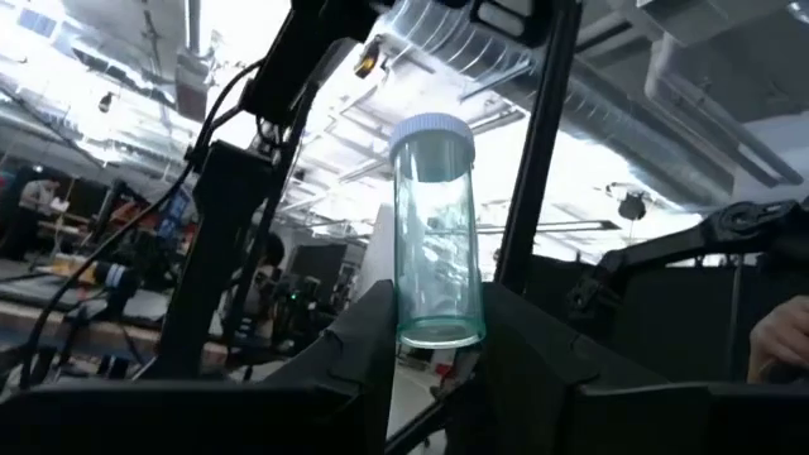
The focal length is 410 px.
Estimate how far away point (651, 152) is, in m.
3.194
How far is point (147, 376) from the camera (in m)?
0.368
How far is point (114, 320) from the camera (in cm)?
125.8
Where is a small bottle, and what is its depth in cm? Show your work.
Position in the image: (437, 234)
Opposite edges: (427, 114), (441, 348)
Size in the image = sqrt((441 - 427)^2 + (348 - 114)^2) = 234 px
True size ≈ 6.3 cm
Distance = focal length * true size / size in the image = 410 * 6.3 / 234 = 11.0 cm
